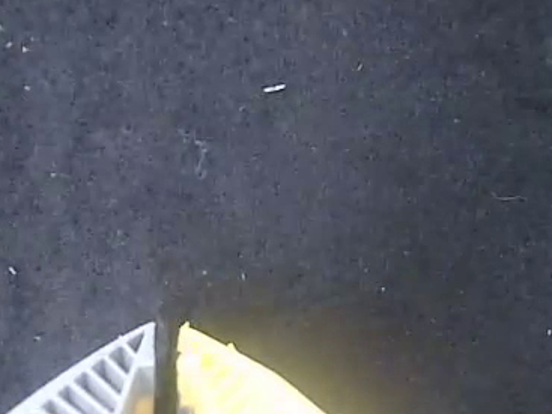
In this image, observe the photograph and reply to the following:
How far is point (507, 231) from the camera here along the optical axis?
14.6 centimetres

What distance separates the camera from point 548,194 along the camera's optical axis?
14.8 centimetres

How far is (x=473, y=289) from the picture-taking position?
145mm

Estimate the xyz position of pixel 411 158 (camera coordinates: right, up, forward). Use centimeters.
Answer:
(2.8, 1.0, 14.6)

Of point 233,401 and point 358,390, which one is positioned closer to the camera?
point 233,401

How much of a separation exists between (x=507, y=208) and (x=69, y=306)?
93mm

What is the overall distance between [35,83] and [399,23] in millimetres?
77

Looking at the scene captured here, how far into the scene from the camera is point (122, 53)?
0.14 metres

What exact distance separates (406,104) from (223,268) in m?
0.05

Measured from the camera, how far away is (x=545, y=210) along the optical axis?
0.15 metres

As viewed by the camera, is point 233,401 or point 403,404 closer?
point 233,401

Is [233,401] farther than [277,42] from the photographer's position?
No

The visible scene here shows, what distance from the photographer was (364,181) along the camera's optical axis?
5.68 inches

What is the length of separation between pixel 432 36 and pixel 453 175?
3.0 cm

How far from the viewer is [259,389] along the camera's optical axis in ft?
0.35

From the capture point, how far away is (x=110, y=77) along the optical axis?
14.0 cm

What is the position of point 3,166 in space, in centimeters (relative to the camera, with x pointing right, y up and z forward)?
(-5.5, 0.8, 13.6)

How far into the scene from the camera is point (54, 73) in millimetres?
139

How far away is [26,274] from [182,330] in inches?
1.37

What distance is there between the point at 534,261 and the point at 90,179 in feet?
0.31

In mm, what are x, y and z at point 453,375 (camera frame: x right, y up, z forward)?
(36, -35, 143)
